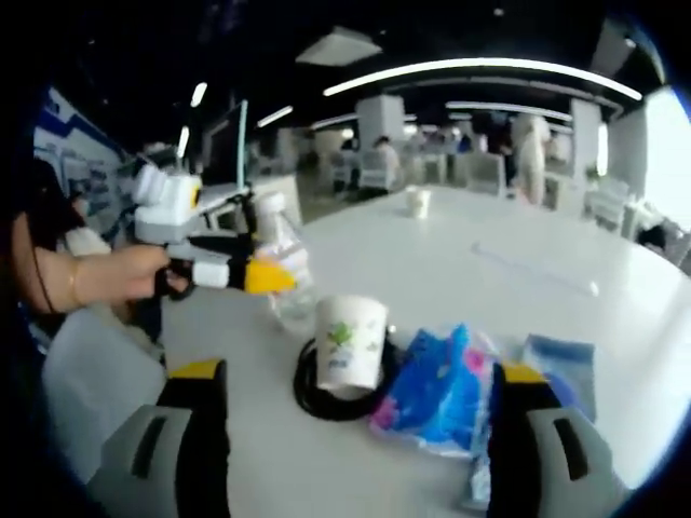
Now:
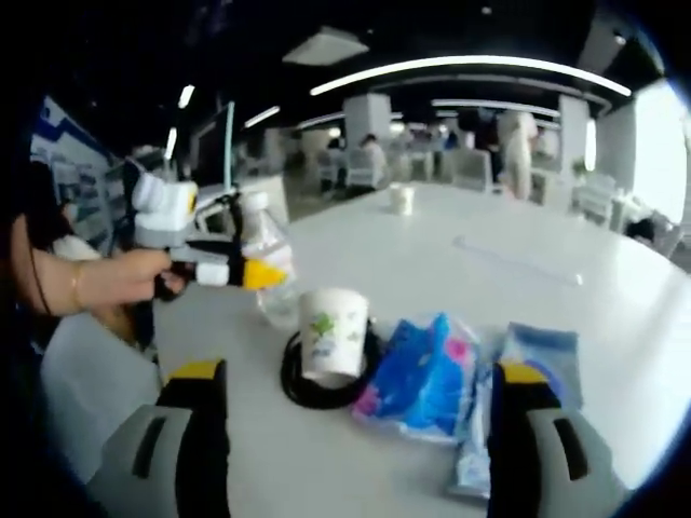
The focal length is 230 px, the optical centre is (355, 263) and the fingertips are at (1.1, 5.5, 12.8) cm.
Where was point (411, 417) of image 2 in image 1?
[430, 430]
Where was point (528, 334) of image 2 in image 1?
[546, 345]
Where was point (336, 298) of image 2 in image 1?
[355, 306]
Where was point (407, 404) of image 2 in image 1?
[425, 417]
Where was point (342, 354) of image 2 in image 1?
[360, 365]
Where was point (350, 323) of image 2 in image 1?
[369, 332]
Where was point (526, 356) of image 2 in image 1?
[544, 369]
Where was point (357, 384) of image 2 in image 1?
[374, 396]
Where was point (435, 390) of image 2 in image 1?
[455, 402]
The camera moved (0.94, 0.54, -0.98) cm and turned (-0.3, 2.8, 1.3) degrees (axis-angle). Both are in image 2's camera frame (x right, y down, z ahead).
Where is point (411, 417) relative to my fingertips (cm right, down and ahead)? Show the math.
In image 1: (430, 430)
Lens distortion: too large to triangulate
Depth by eye ≈ 14.6 cm
Right of the camera ≈ 4.4 cm
Down from the camera ≈ 12.0 cm
From the fingertips = (right, down, depth) - fingertips = (4.4, 12.0, 14.6) - (1.1, 5.5, 12.8) = (3.3, 6.5, 1.8) cm
Would closing now pinch that exact spot? no
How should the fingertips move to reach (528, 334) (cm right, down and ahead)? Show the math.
In image 1: (546, 345)
Lens distortion: too large to triangulate
Depth by eye ≈ 21.0 cm
Right of the camera ≈ 20.9 cm
Down from the camera ≈ 8.5 cm
From the fingertips = (right, down, depth) - fingertips = (20.9, 8.5, 21.0) - (1.1, 5.5, 12.8) = (19.8, 3.0, 8.2) cm
Would closing now pinch that exact spot? no
